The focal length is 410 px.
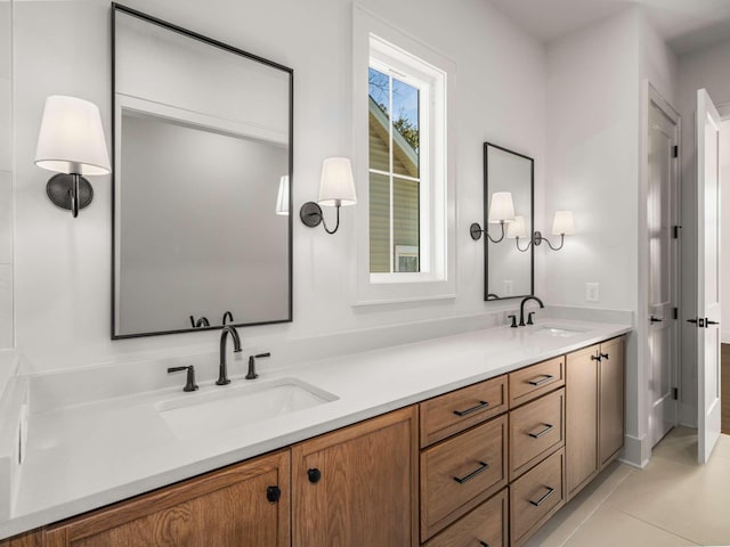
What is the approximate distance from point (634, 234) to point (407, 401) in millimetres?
2150

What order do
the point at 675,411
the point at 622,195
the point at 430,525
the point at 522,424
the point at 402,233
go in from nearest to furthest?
the point at 430,525 < the point at 522,424 < the point at 402,233 < the point at 622,195 < the point at 675,411

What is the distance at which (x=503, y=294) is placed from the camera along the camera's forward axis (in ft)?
8.70

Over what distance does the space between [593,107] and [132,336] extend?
3.01m

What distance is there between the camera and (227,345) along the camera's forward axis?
1.46 metres

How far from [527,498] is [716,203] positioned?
2.48 meters

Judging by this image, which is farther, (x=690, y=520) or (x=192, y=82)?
(x=690, y=520)

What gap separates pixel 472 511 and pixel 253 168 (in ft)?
4.85

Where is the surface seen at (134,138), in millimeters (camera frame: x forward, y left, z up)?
(1270, 709, 415)

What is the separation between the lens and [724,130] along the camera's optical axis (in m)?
4.97

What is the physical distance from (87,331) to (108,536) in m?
0.65

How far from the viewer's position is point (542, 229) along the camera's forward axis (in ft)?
9.87

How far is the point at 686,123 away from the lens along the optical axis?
10.5 feet

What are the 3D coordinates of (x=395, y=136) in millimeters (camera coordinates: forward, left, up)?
(2182, -159, 725)

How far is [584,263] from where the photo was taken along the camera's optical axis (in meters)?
2.82

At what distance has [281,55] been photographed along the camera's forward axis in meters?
1.62

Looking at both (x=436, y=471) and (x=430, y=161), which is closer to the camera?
(x=436, y=471)

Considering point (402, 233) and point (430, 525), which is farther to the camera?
point (402, 233)

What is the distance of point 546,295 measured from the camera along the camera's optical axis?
119 inches

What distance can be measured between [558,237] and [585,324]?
65 centimetres

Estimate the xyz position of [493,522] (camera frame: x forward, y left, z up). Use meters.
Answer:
(1.58, -0.49, -0.95)

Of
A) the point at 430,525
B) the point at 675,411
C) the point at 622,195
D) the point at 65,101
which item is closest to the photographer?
the point at 65,101

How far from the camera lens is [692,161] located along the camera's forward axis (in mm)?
3162
